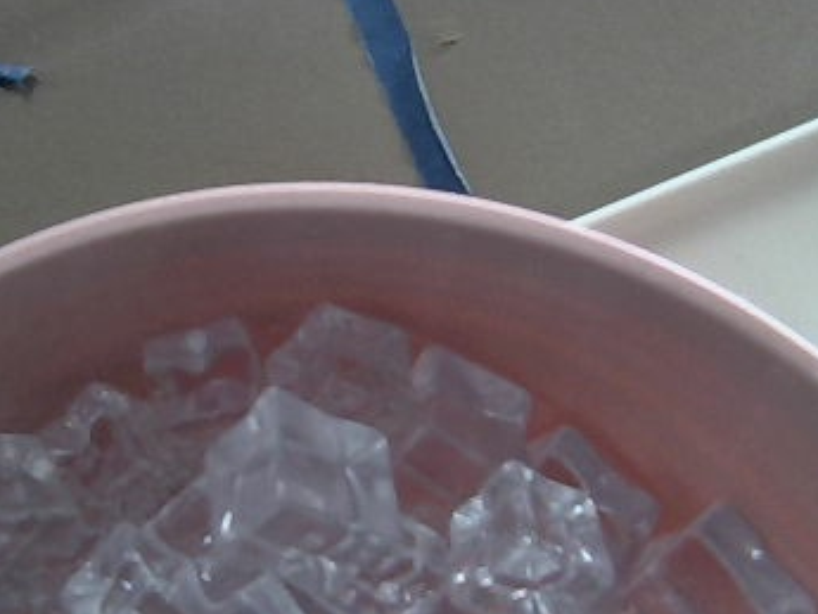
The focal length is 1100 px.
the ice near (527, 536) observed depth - 6.8 in
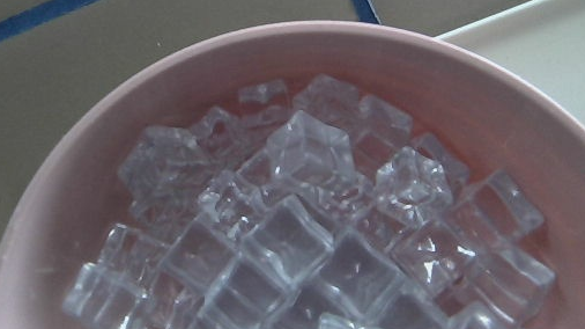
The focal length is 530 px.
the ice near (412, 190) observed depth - 7.3 in
